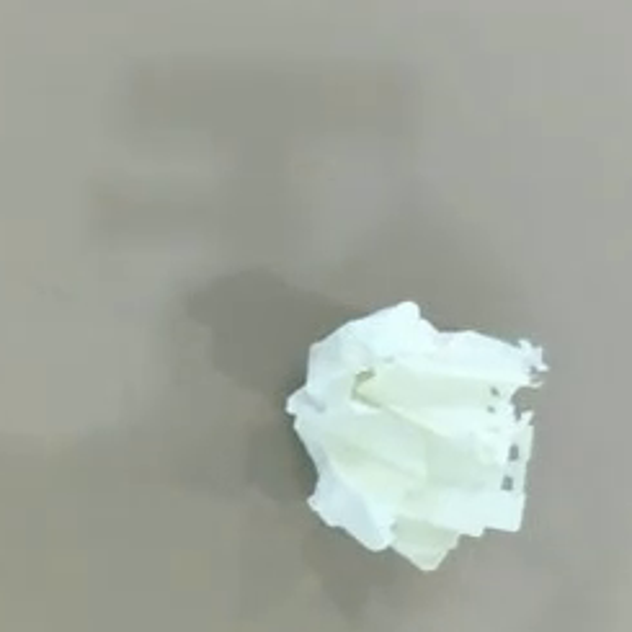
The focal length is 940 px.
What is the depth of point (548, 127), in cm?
25.1
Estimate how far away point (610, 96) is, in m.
0.250
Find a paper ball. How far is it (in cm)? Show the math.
Location: (416, 429)
Edges: (291, 394), (524, 472)
Size in pixels = sqrt((524 - 291)^2 + (472 - 394)^2) = 246 px
Physical size ≈ 6.6 cm
Depth = focal length * physical size / size in pixels = 940 * 6.6 / 246 = 25.2 cm
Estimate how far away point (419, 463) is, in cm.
24.3
